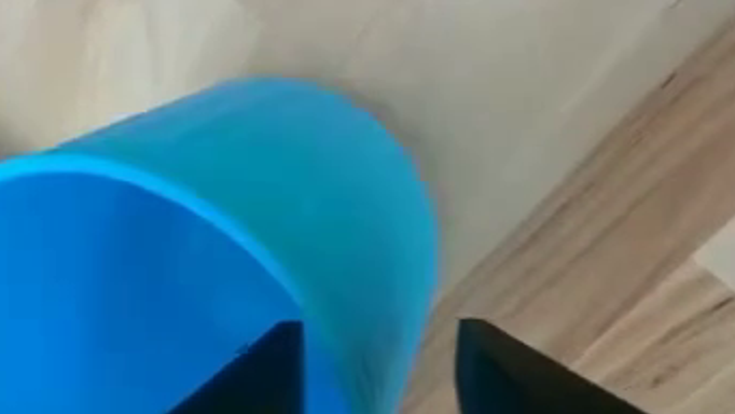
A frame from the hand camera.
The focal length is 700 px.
- The light blue cup at (223,216) left of the gripper? Yes or no?
- Yes.
